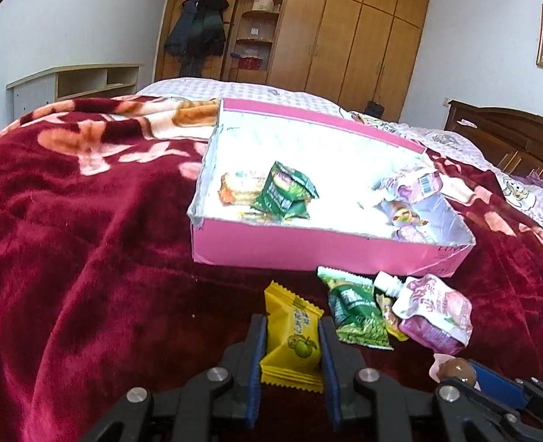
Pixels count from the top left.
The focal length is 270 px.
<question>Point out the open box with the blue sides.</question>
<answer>The box's sides are pink, not blue.</answer>
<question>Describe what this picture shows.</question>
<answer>A black gripper is at a yellow packet on a dark red blanket, near other colourful packets and a pink-and-white open box holding more packets, with a wooden wardrobe in the background.</answer>
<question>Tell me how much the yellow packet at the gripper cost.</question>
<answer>I can't tell what the packet cost from the photo.</answer>
<question>Report the point-to-point distance between the yellow packet located at (x=294, y=334) and the point at (x=457, y=284). Measure in meters. Round it.</question>
<answer>0.26</answer>
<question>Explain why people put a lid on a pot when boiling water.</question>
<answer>A lid traps heat and steam, so the water boils faster and uses less energy.</answer>
